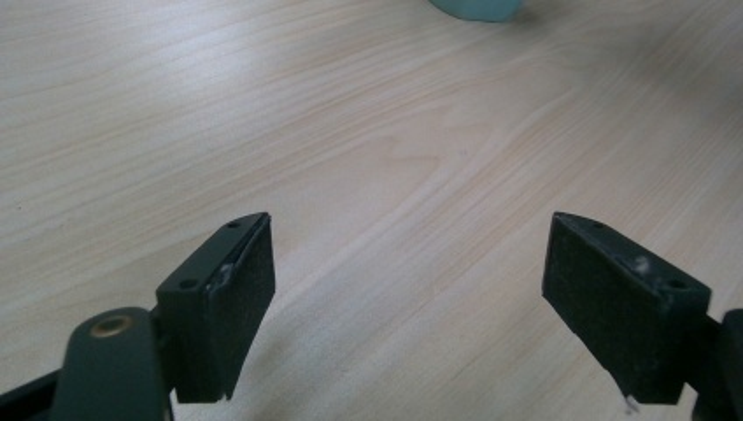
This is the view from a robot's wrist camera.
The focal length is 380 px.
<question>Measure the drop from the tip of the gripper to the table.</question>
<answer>The drop is 0.038 metres.</answer>
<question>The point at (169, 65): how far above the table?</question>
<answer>Its height is 0.000 metres.</answer>
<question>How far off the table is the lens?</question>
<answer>The camera is at 0.136 metres.</answer>
